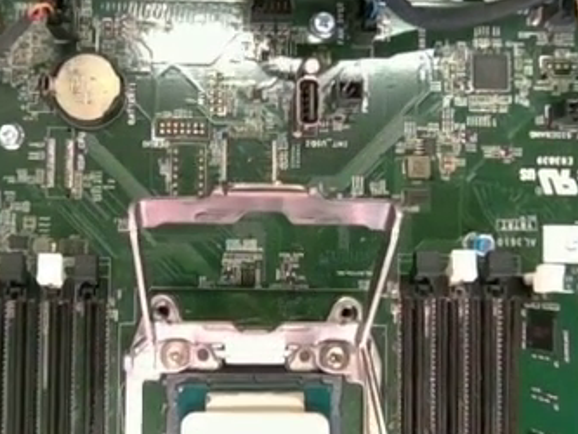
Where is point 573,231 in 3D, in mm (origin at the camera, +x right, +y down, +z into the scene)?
(86, 5, 217)

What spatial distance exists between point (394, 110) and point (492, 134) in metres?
0.03

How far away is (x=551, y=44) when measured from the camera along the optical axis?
22.1 cm

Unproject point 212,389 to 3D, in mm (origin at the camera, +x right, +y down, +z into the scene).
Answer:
(-22, 50, 198)

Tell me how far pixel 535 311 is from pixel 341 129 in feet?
0.25

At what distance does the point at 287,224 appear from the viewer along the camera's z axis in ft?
0.68

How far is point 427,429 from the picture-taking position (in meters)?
0.20

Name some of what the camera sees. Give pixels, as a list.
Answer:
- metal cpu cover [264,212]

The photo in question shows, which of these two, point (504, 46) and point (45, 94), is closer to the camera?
point (45, 94)

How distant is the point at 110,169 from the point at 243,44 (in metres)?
0.06

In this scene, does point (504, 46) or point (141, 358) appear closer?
point (141, 358)

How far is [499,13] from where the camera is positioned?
0.690 ft

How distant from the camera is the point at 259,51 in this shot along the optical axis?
0.692 feet

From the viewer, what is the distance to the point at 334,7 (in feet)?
0.71

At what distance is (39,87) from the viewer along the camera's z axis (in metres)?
0.20

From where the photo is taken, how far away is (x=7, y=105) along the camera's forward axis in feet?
0.66

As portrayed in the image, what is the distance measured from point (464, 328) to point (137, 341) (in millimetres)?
96

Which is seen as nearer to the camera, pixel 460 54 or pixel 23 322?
pixel 23 322
